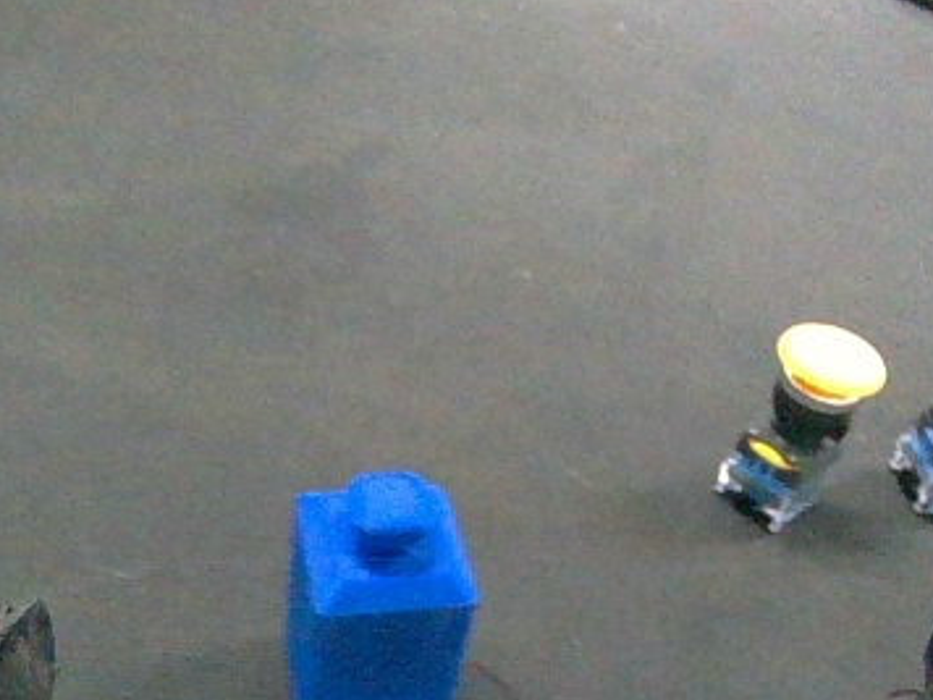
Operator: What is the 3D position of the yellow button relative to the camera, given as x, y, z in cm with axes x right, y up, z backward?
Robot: (15.9, 2.0, -38.9)
